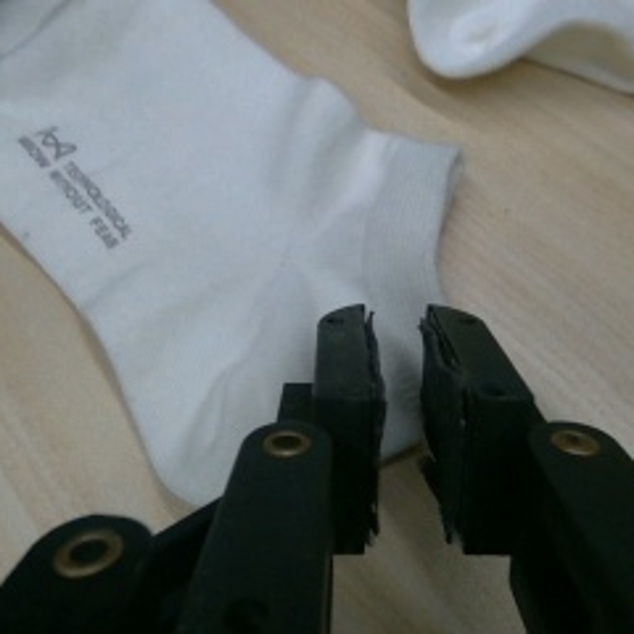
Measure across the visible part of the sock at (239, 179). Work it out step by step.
Actual size ≈ 8.2 cm
Edges: (66, 296), (349, 106)
Size in pixels = √((349 - 66)² + (296 - 106)²) = 341 px
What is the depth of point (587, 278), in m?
0.128
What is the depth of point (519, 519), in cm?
7.3
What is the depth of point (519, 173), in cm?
14.1
